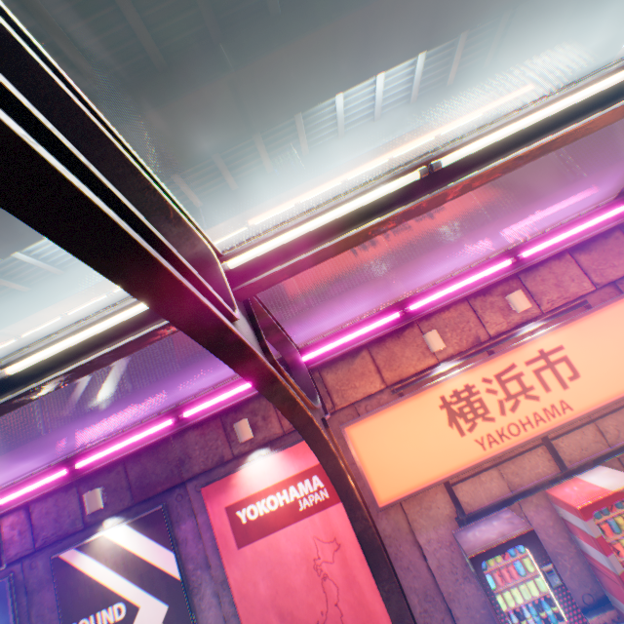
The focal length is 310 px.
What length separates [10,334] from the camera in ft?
47.8

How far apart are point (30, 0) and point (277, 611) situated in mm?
13572

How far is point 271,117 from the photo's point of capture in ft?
33.3

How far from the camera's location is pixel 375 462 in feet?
19.9

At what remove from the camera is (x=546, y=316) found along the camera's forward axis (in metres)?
6.47

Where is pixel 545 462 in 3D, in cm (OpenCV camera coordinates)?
(444, 287, 594)

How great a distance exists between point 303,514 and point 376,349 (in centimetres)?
361

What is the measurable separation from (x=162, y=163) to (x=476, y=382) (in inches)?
426

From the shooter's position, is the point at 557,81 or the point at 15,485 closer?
the point at 15,485

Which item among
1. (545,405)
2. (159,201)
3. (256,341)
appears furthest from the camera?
(545,405)

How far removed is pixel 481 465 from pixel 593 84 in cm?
607

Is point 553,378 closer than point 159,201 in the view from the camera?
No

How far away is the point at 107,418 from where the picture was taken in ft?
24.2

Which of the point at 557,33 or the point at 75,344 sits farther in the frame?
the point at 557,33

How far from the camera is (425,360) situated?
6.65 metres

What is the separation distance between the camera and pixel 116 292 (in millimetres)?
15102

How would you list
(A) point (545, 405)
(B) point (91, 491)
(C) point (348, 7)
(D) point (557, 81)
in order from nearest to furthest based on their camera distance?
(A) point (545, 405) → (B) point (91, 491) → (C) point (348, 7) → (D) point (557, 81)

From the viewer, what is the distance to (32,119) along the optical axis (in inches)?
48.3

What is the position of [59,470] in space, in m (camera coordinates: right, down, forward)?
(-5.01, 3.15, 6.20)

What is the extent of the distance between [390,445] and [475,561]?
205 cm

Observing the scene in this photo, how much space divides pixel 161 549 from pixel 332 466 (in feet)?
14.8

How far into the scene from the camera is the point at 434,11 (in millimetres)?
9258

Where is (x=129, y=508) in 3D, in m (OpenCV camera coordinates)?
(-3.97, 4.27, 6.78)
